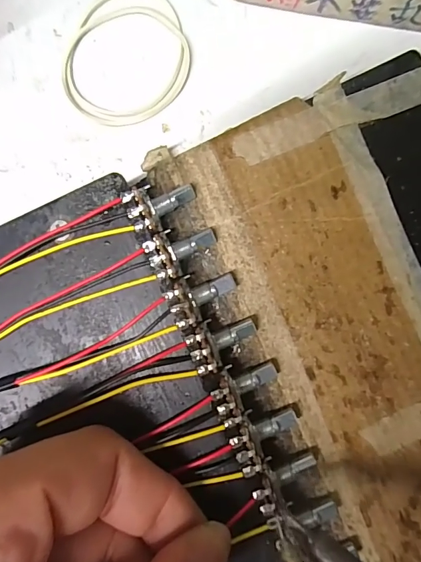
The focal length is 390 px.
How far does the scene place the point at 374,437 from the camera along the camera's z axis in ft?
0.45

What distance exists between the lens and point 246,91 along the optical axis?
145 mm

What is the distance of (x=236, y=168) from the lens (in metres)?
0.14

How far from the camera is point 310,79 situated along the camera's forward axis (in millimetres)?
146

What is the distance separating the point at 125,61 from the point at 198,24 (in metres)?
0.03

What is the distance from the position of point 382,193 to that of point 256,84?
0.06 meters

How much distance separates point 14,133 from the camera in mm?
149

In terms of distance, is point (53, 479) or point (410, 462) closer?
point (53, 479)

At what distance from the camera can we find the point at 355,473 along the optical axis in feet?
0.45

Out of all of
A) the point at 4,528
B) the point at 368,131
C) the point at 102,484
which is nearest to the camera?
the point at 4,528

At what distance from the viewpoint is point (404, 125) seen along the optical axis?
0.13 m

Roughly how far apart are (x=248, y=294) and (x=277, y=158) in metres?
0.05

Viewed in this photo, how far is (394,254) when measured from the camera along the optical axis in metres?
0.13

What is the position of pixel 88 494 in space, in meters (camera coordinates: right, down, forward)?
(-0.030, 0.052, 0.096)

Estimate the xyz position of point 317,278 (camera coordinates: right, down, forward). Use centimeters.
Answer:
(3.7, -0.1, 13.6)

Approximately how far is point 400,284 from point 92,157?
123mm

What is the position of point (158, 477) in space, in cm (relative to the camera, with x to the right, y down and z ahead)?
(-1.5, 5.5, 11.1)

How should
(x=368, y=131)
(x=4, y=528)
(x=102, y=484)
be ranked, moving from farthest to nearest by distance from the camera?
(x=368, y=131)
(x=102, y=484)
(x=4, y=528)

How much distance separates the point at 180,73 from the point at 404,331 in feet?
0.41

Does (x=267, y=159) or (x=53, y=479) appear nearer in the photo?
(x=53, y=479)

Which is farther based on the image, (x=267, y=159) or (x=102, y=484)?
(x=267, y=159)

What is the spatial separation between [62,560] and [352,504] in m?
0.10

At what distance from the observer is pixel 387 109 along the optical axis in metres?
0.13
